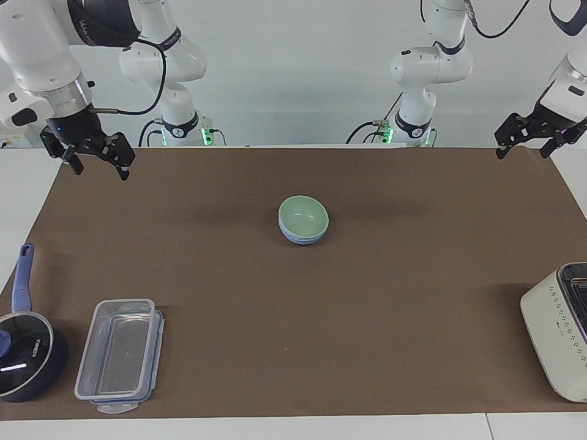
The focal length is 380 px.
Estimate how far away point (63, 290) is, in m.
0.941
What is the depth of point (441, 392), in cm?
81.7
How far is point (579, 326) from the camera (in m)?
0.738
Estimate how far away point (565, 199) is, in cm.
114.8
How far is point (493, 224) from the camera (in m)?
1.083
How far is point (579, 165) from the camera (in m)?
1.236
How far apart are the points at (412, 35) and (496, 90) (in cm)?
56.4
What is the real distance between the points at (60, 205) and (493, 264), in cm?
122.3
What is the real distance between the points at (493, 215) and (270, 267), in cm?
66.7
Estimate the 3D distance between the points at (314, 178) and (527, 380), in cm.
74.9
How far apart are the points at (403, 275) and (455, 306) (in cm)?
14.4
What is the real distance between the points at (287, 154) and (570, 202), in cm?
88.0
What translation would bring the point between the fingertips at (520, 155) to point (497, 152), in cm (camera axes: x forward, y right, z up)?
-2.0, -5.6, 0.1
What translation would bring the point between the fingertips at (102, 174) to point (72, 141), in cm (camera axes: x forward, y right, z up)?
-12.0, 1.4, 3.9
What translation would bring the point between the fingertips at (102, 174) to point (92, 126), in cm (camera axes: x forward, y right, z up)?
-11.7, 4.4, 6.3
